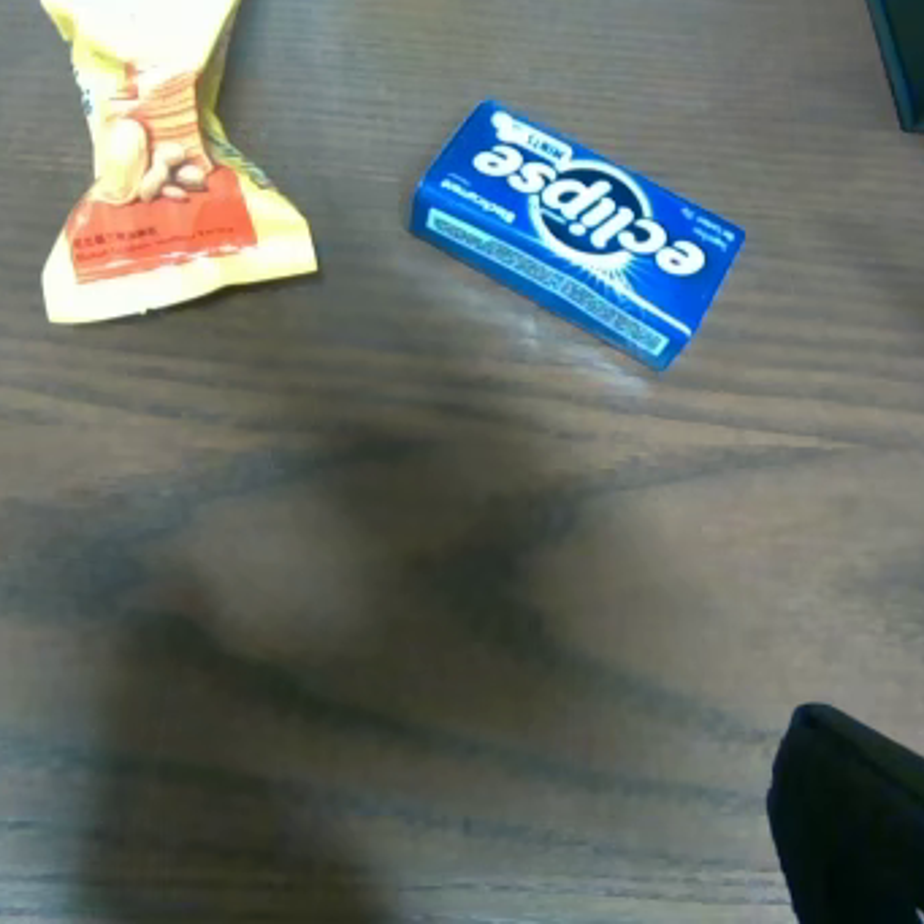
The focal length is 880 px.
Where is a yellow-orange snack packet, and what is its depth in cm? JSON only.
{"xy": [182, 223], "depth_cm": 21.0}
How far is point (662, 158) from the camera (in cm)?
25.3
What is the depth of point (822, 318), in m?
0.235
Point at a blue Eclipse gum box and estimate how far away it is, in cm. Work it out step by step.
Position in the image: (546, 215)
Endpoints: (440, 156), (708, 304)
Size in the image = √((708 − 440)² + (304 − 156)²) = 306 px
Physical size ≈ 7.5 cm
Depth = focal length × physical size / size in the image = 880 × 7.5 / 306 = 21.6 cm
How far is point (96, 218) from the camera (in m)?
0.213
